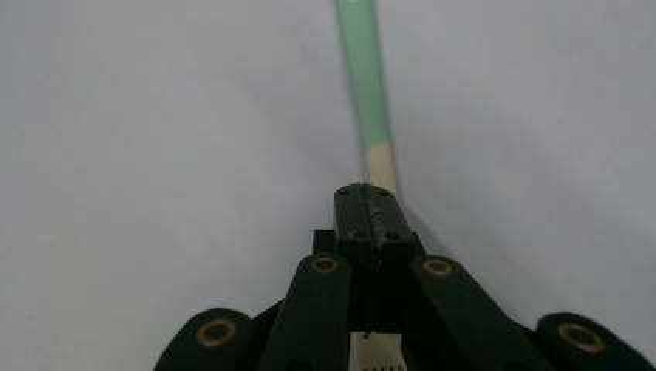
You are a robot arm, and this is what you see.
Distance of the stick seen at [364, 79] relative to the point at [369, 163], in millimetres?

38 millimetres.

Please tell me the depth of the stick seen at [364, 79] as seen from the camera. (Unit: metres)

0.132 metres.

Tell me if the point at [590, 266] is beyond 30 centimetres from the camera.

No.

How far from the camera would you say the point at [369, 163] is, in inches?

4.5 inches.

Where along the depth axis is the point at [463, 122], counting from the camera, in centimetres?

12.7 centimetres.

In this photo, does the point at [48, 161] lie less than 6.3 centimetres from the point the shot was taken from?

No.

